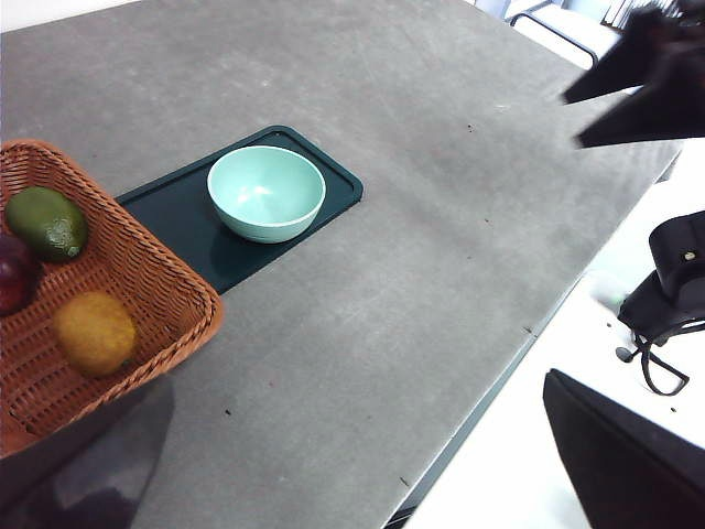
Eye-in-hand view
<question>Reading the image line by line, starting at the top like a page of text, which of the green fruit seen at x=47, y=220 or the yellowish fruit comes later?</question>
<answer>the yellowish fruit</answer>
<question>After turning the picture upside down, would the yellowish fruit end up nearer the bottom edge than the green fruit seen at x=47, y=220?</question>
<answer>no</answer>
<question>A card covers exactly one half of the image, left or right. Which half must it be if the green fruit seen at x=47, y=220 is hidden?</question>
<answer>left</answer>
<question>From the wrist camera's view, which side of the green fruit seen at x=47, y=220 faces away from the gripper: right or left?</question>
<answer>left</answer>
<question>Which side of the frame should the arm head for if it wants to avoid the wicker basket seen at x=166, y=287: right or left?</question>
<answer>right</answer>
